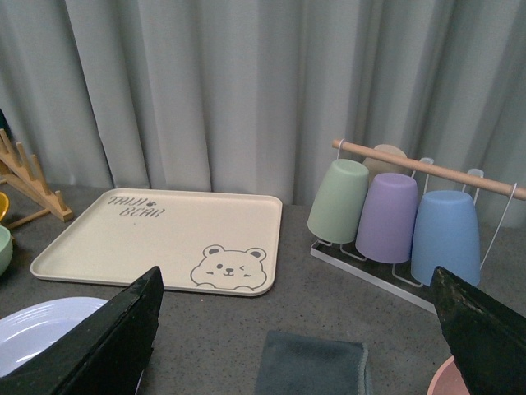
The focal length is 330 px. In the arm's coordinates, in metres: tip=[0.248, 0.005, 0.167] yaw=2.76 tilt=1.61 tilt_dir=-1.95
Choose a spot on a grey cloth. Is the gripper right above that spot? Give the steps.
Grey cloth: at (312, 365)
Going straight down, the gripper lands: below the image
Offset right in the image ≈ 0.041 m
Offset up in the image ≈ 0.156 m
Image right, in the arm's axes = (cos(yaw), sin(yaw)) = (cos(2.76), sin(2.76)) = (-0.928, 0.372)
Image up, in the arm's axes = (-sin(yaw), cos(yaw)) = (-0.372, -0.928)
Move = offset right · image right + offset up · image up = 0.041 · (-0.928, 0.372) + 0.156 · (-0.372, -0.928) = (-0.096, -0.130) m
New position = tip + move = (0.248, 0.005) + (-0.096, -0.130) = (0.152, -0.125) m
Distance to move = √((-0.096)² + (-0.130)²) = 0.162 m
Lined up (within 0.02 m)? 0.162 ≥ 0.02, so no
